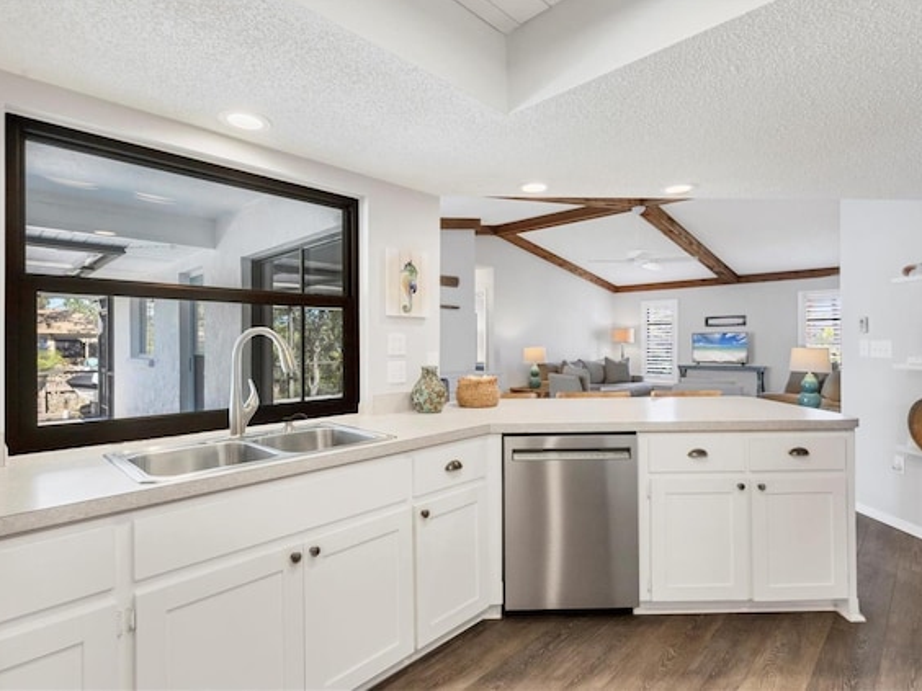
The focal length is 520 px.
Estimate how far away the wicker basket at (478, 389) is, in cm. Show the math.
Endpoints: (455, 392), (500, 392)
Real size ~ 23.9 cm
Size in pixels = 500 - 455 = 45 px
Distance = focal length * real size / size in pixels = 520 * 23.9 / 45 = 276.2 cm
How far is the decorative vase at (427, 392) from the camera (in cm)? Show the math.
Endpoints: (429, 365), (429, 413)
Real size ~ 24.2 cm
Size in pixels = 413 - 365 = 48 px
Distance = focal length * real size / size in pixels = 520 * 24.2 / 48 = 262.2 cm
